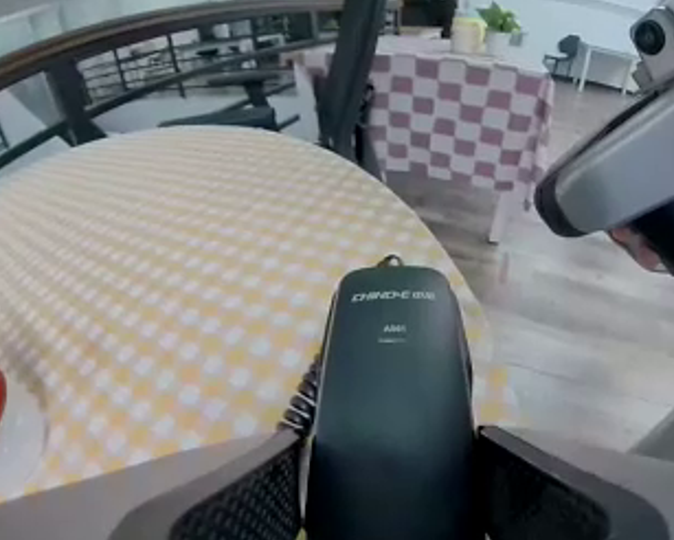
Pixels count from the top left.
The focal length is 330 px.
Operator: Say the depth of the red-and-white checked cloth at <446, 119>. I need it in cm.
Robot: ~111.0 centimeters
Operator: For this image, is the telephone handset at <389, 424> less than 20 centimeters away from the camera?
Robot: Yes
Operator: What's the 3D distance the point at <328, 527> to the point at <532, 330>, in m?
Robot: ~1.228 meters
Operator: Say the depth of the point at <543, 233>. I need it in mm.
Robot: ~1456 millimeters
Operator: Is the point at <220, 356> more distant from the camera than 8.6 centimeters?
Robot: Yes
